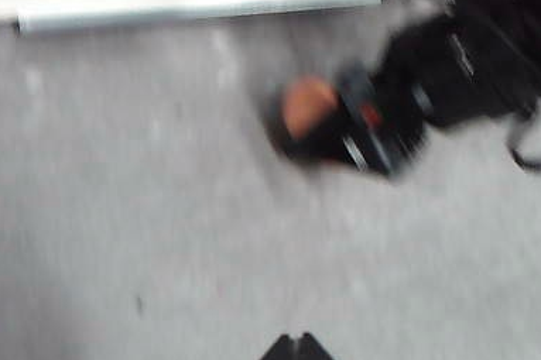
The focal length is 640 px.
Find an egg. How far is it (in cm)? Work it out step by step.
Position in the image: (311, 108)
Edge pixels: (282, 123), (329, 82)
Apparent span = √((329 − 282)² + (123 − 82)²) = 62 px
True span ≈ 3.9 cm
Depth = focal length × true span / apparent span = 640 × 3.9 / 62 = 40.3 cm
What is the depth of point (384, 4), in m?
0.523
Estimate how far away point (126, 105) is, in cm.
36.8
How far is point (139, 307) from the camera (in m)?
0.317
